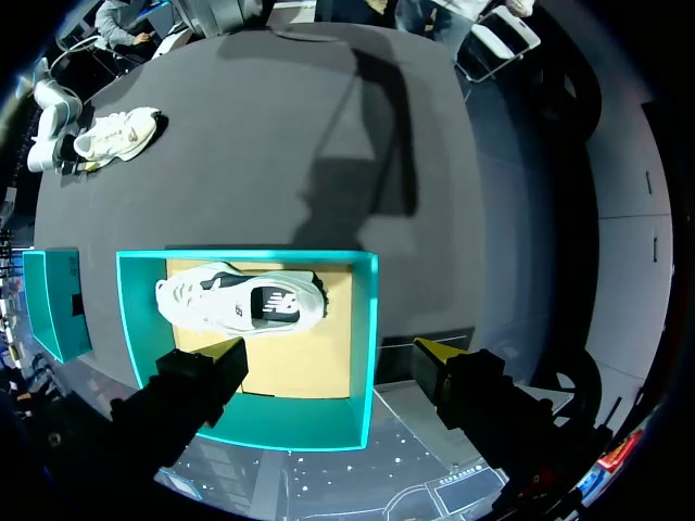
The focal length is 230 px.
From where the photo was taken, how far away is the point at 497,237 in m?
0.529

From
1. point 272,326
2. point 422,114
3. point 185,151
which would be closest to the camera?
point 272,326

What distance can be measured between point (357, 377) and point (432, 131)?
0.484 metres

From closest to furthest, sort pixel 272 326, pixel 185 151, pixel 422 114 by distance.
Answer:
pixel 272 326
pixel 185 151
pixel 422 114

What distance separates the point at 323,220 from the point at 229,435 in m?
0.398

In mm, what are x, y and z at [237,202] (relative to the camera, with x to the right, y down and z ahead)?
(-181, -101, 368)

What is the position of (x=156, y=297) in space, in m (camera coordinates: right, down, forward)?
(-0.311, 0.065, 0.296)

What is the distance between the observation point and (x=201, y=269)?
0.316m

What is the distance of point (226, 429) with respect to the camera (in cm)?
26.7

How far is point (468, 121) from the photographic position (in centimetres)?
40.5

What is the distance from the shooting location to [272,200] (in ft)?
1.228

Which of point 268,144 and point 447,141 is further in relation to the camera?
point 447,141

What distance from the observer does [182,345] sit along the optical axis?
1.186ft

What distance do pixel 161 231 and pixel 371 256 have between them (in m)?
0.407

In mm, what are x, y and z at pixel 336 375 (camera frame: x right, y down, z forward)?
(-7, 215, 391)

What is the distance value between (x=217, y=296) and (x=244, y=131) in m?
0.307

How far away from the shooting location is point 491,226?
525 mm

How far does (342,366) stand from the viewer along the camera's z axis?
1.288 ft

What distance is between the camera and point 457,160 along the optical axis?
1.328 ft

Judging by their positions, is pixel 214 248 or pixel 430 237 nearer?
pixel 214 248

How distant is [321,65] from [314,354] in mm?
594

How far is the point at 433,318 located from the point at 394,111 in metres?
0.423
